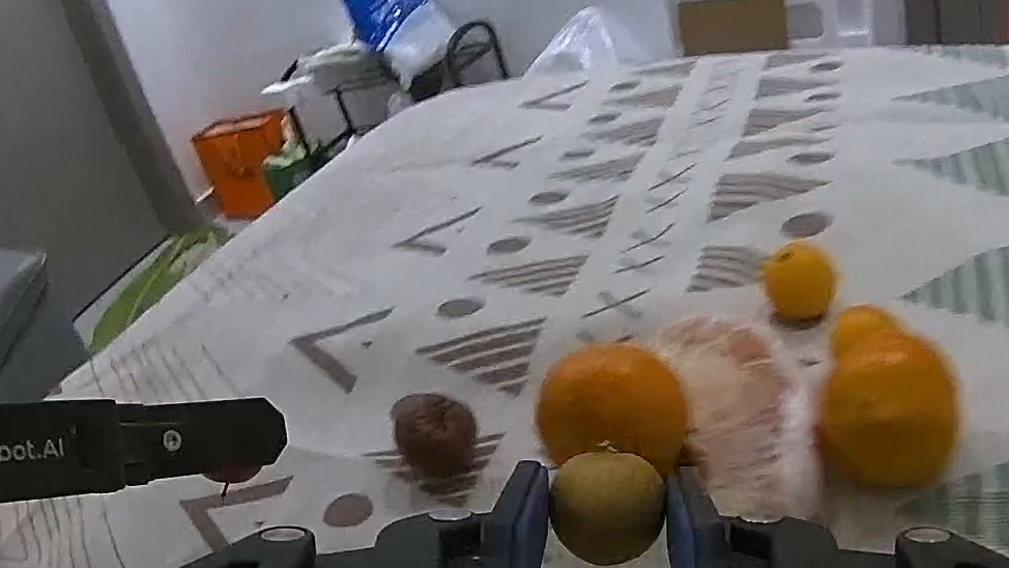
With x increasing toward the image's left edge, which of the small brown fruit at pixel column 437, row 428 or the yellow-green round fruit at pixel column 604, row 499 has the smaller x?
The yellow-green round fruit.
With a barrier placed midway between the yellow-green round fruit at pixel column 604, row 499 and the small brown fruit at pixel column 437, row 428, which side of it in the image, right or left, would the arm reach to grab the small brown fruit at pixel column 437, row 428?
Left.
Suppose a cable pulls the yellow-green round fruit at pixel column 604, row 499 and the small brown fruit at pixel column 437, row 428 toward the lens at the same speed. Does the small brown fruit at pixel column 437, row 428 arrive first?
No.
